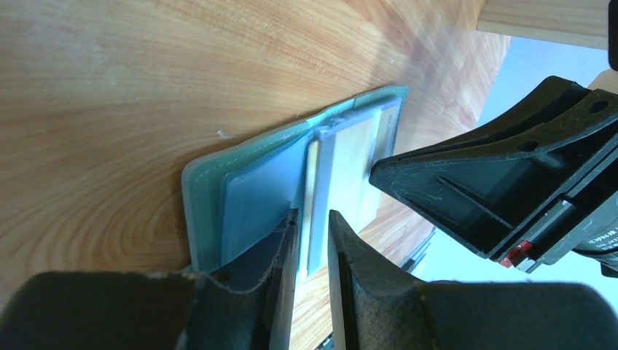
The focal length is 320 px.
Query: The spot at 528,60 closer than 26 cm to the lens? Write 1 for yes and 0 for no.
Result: 0
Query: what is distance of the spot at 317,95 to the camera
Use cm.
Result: 13.8
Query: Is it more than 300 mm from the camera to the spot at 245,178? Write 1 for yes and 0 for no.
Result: 0
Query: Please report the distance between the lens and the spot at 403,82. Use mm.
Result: 217
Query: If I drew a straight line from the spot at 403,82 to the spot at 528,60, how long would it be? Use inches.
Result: 22.3
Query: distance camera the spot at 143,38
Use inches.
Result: 2.8
